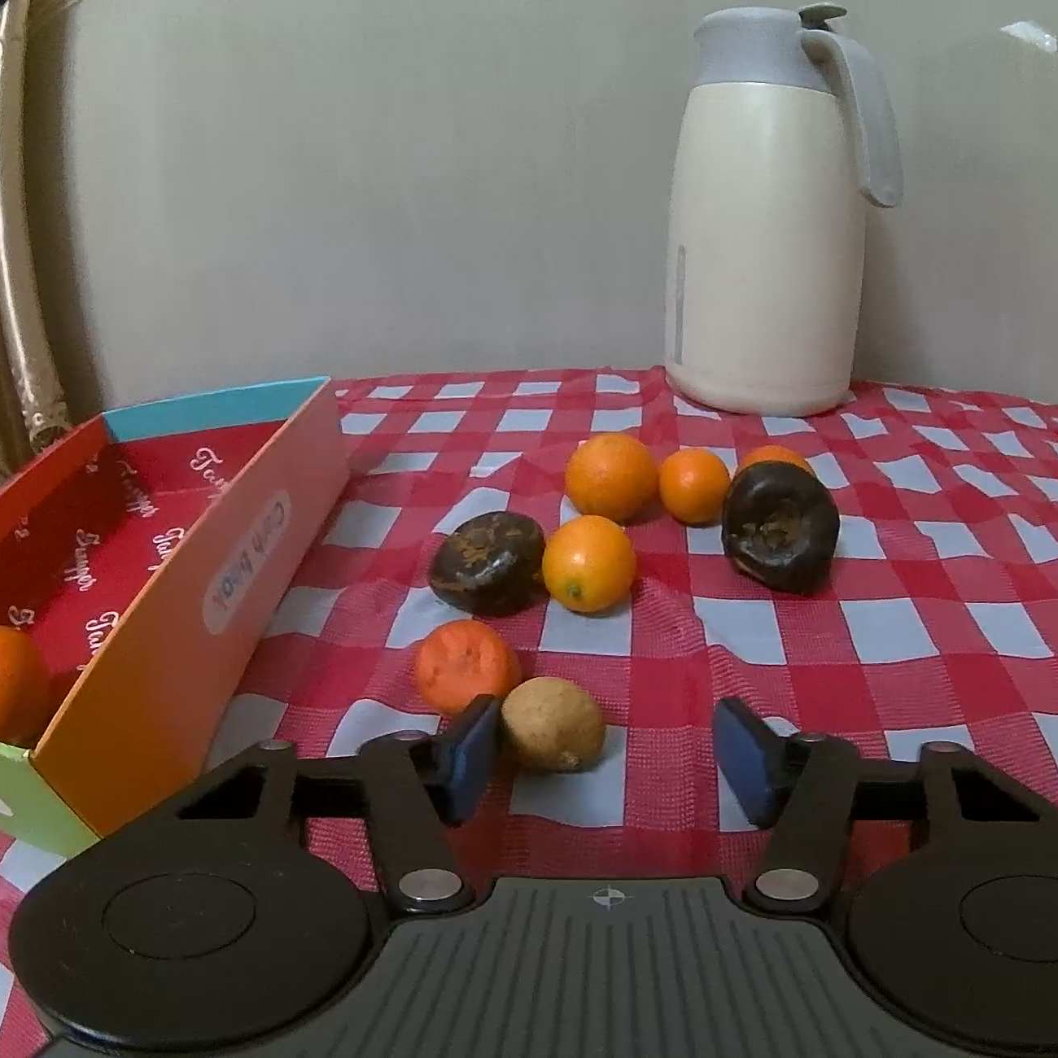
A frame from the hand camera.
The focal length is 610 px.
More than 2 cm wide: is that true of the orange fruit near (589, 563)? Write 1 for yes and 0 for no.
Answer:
1
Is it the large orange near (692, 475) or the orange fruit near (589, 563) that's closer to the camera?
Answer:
orange fruit
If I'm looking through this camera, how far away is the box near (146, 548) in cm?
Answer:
24.2
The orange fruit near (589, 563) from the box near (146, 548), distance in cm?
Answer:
23.1
